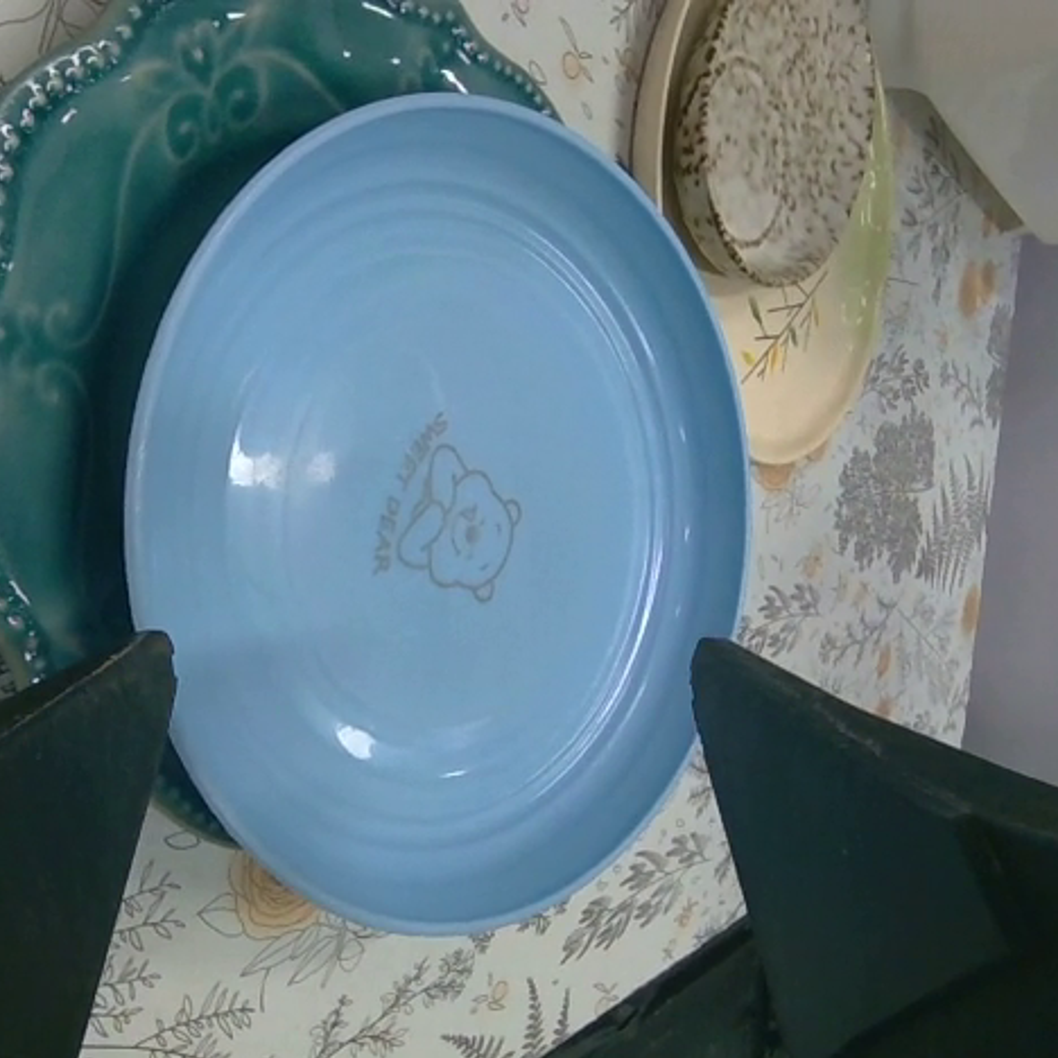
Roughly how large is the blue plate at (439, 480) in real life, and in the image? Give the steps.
Physical size ≈ 18.8 cm
Edge pixels: (437, 96), (437, 932)
Size in the image = 932 - 96 = 836 px
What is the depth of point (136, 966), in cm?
20.8
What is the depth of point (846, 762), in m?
0.09
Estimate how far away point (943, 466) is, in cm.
58.1
